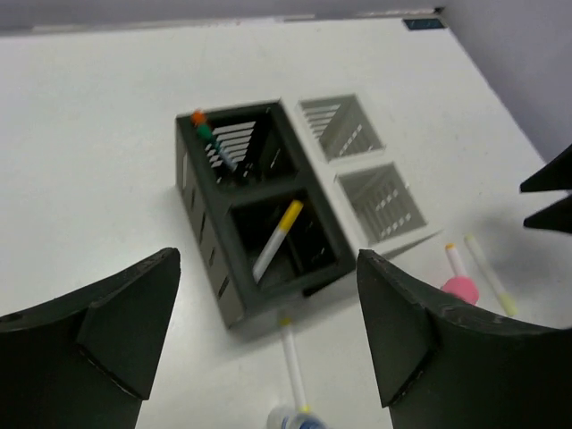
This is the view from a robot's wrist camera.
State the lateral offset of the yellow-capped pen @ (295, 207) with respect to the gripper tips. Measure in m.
0.020 m right

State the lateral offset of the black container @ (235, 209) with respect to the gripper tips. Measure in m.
0.034 m left

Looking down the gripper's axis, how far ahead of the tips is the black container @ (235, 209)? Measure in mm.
approximately 117 mm

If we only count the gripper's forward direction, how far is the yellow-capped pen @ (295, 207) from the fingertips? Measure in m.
approximately 0.137 m

